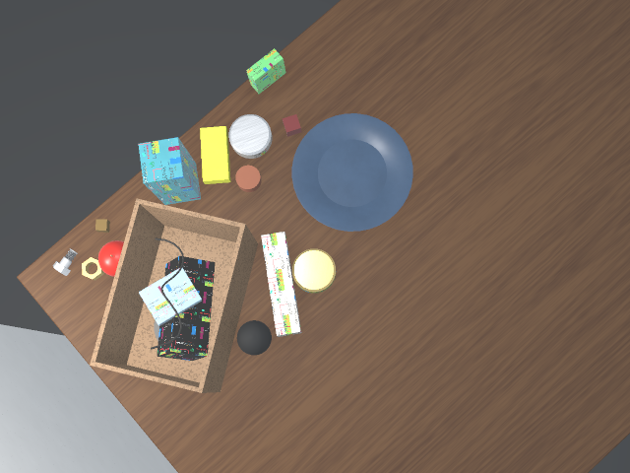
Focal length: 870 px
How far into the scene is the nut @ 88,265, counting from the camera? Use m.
1.7

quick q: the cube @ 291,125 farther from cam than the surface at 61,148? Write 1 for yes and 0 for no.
0

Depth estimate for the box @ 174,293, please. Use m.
1.6

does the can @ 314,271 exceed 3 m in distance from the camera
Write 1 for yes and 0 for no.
0

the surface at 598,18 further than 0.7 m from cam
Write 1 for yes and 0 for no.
1

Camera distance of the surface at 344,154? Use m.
1.8

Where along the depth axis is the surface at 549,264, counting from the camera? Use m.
1.7

